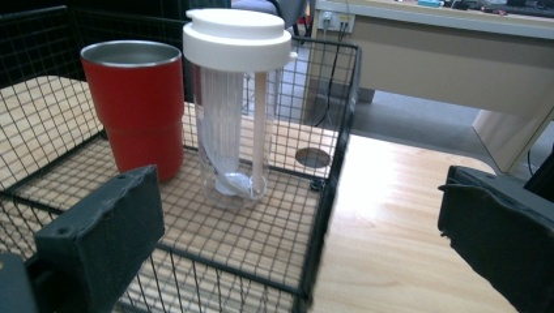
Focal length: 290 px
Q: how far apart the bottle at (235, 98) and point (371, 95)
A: 215.1 centimetres
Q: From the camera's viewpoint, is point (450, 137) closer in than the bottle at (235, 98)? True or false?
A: false
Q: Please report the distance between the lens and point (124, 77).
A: 23.7 centimetres
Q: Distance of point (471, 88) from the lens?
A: 141.1 centimetres
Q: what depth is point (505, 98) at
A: 140.1 centimetres
